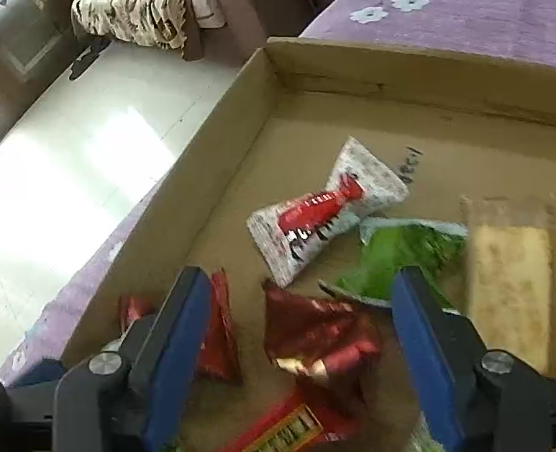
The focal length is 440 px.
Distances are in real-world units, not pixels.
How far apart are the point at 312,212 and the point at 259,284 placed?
45 millimetres

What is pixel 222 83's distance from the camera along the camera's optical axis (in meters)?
1.690

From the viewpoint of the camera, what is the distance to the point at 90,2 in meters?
1.956

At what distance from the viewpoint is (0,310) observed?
1.667 meters

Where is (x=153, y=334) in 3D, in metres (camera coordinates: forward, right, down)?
(0.090, -0.026, 0.024)

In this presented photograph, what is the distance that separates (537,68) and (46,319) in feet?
1.061

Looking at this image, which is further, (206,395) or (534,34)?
(534,34)

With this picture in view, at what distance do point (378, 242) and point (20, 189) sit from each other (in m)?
2.351

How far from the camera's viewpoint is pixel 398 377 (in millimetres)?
168

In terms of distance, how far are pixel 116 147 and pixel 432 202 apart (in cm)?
183.2

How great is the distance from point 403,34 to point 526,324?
209 millimetres

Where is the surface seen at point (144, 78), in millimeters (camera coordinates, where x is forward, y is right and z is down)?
(2020, -669, -706)

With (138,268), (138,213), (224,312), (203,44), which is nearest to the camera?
(224,312)

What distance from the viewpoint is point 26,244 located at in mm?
1792

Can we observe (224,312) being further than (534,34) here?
No

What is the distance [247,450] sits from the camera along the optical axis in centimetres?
15.5

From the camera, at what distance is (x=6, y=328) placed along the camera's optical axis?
1.596 metres

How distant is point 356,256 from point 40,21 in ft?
9.856

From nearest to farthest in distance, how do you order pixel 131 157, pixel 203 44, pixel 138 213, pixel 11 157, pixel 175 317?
pixel 175 317 < pixel 138 213 < pixel 203 44 < pixel 131 157 < pixel 11 157

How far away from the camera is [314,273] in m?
0.205

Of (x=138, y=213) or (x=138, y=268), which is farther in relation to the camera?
(x=138, y=213)

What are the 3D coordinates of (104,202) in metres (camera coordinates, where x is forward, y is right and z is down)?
(1.687, -0.699, -0.078)

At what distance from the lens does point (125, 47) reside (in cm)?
232.2
